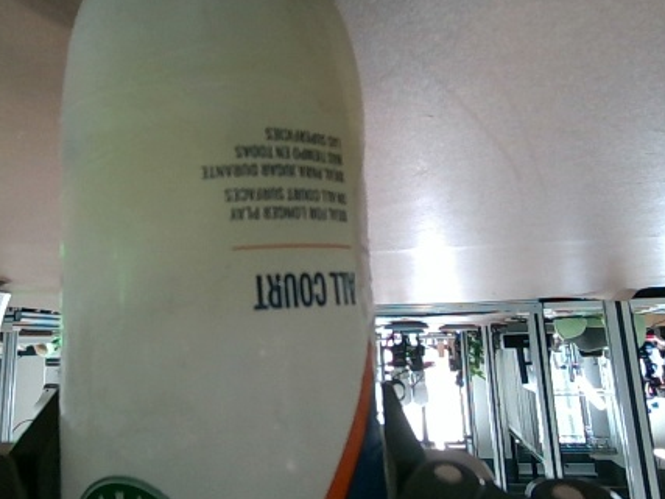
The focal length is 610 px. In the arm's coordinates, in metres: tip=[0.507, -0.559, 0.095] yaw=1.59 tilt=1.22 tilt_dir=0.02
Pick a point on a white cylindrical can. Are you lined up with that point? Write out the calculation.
White cylindrical can: pixel (218, 432)
Going straight down, the gripper lands at: (220, 70)
Gap right in the image: about 0.002 m
Gap up in the image: about 0.063 m (as if seen from straight overhead; perspective puts the point's pixel below the landing spot)
Image right, in the arm's axes = (cos(yaw), sin(yaw)) = (cos(1.59), sin(1.59)) = (-0.019, 1.000)
Image up, in the arm's axes = (-sin(yaw), cos(yaw)) = (-1.000, -0.019)
Move = gap right * image right + gap up * image up = 0.002 * (-0.019, 1.000) + 0.063 * (-1.000, -0.019) = (-0.063, 0.001) m
Target = tip + move = (0.507, -0.559) + (-0.063, 0.001) = (0.444, -0.558) m
Length of the move = sqrt((-0.063)^2 + 0.001^2) = 0.063 m
Lined up (within 0.02 m)? 0.063 >= 0.02, so no
